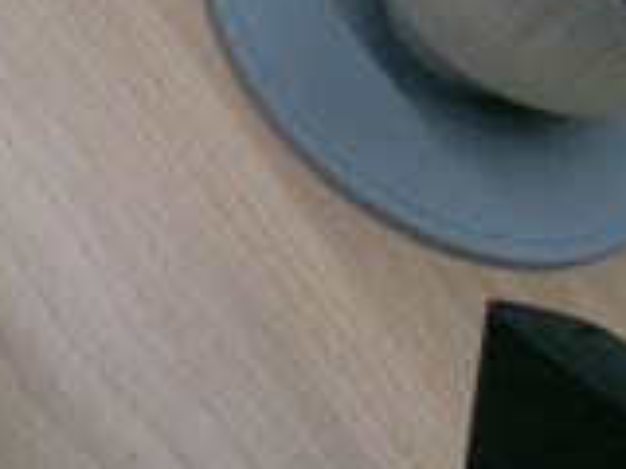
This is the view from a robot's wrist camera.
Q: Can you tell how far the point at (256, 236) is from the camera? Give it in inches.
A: 8.1 inches
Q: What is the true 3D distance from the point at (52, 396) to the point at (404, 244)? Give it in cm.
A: 10.1 centimetres
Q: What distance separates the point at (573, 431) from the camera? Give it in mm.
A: 87 millimetres
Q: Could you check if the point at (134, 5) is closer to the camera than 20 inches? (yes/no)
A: Yes
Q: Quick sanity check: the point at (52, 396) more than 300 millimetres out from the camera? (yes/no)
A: No
